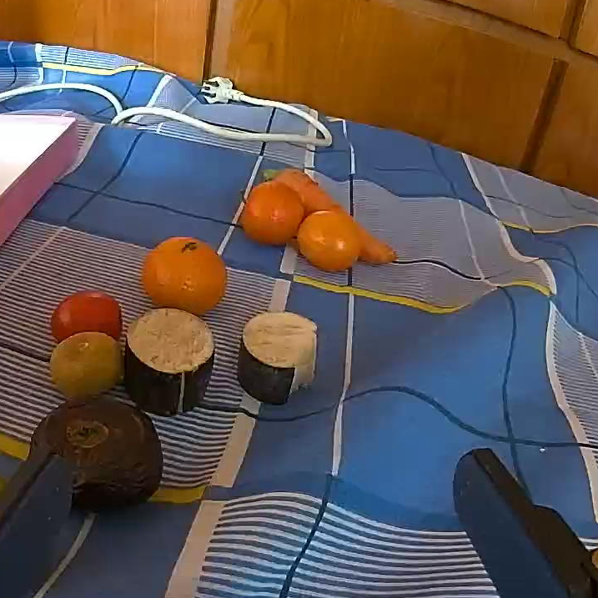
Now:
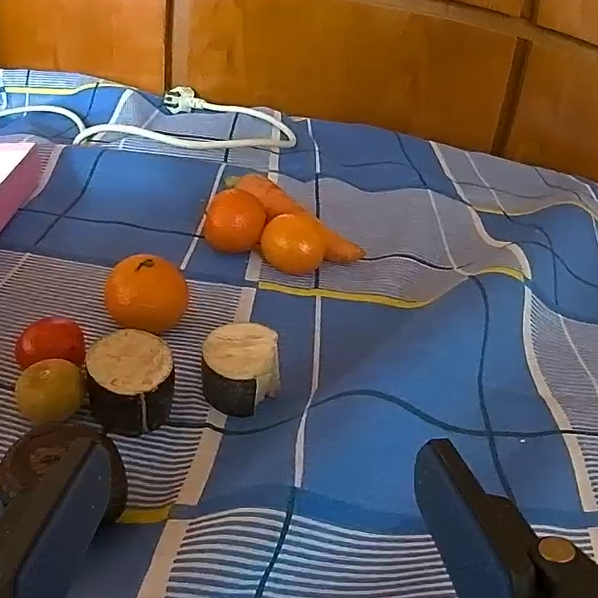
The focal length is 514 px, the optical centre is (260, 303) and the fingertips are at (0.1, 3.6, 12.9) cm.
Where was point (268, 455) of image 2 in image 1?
[301, 443]
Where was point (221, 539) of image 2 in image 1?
[256, 521]
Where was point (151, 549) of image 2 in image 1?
[185, 528]
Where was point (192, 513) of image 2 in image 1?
[227, 495]
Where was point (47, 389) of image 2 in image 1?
[85, 362]
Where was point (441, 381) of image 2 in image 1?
[468, 385]
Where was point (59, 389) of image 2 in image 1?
[98, 362]
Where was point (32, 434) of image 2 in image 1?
[67, 407]
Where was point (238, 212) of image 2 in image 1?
[277, 204]
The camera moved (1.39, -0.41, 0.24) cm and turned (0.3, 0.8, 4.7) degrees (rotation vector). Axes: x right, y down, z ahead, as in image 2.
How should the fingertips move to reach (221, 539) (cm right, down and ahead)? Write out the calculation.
In image 1: (256, 521)
Lens distortion: too large to triangulate
Depth by eye ≈ 13.6 cm
Right of the camera ≈ -1.1 cm
Down from the camera ≈ 6.7 cm
Offset = (right, down, depth) − fingertips = (-1.1, 6.7, 13.6) − (0.1, 3.6, 12.9) = (-1.2, 3.1, 0.7) cm
Would closing now pinch that exact spot? no
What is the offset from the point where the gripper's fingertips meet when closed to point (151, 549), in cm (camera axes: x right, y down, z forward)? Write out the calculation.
In image 1: (185, 528)
Lens distortion: too large to triangulate
Depth by eye ≈ 13.8 cm
Right of the camera ≈ -3.2 cm
Down from the camera ≈ 7.3 cm
Offset = (right, down, depth) − fingertips = (-3.2, 7.3, 13.8) − (0.1, 3.6, 12.9) = (-3.3, 3.7, 0.9) cm
Would closing now pinch that exact spot? no
